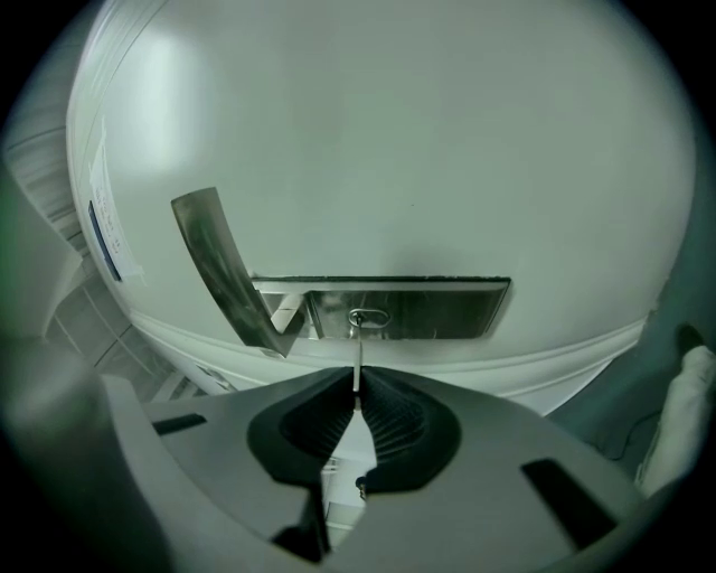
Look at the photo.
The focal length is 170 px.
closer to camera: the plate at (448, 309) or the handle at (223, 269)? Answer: the handle
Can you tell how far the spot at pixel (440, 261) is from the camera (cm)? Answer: 13 cm
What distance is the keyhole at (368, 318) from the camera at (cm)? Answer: 15 cm
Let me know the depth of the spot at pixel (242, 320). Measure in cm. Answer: 9 cm
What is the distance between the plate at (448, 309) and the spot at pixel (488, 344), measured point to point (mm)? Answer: 101 mm
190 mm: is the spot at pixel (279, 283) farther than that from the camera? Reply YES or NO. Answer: NO
